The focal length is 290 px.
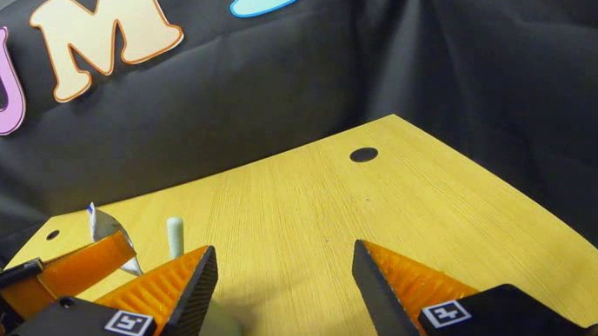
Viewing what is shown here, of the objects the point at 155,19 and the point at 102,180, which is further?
the point at 102,180

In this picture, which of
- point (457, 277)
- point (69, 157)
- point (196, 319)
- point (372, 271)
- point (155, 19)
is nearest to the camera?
point (196, 319)

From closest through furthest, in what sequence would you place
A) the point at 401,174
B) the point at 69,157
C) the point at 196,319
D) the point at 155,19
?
the point at 196,319
the point at 401,174
the point at 155,19
the point at 69,157

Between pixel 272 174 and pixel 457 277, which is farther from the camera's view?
pixel 272 174

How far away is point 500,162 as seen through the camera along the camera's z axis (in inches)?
23.72

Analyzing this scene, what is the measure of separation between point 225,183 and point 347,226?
0.983 ft

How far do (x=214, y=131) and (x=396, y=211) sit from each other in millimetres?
437

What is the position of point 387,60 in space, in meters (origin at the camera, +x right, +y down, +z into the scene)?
(0.222, -0.292, 0.612)

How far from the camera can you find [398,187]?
1.301ft

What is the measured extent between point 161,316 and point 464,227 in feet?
1.058

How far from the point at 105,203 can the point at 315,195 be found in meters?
0.580

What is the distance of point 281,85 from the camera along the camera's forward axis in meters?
0.589

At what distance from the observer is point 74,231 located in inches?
20.17

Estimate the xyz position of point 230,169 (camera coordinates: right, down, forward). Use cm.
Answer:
(-15.4, 0.7, 62.1)

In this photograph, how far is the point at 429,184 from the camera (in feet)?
1.244

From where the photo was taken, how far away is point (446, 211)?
12.69 inches

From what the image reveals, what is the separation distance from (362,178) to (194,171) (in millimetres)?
398

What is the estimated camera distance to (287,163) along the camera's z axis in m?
0.565

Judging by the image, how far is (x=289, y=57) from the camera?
0.565 m

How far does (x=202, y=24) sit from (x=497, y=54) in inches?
26.50

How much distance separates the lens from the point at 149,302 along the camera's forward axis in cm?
9.2

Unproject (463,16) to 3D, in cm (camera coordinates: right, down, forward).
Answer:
(39.6, -37.5, 47.1)

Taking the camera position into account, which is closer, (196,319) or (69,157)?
(196,319)
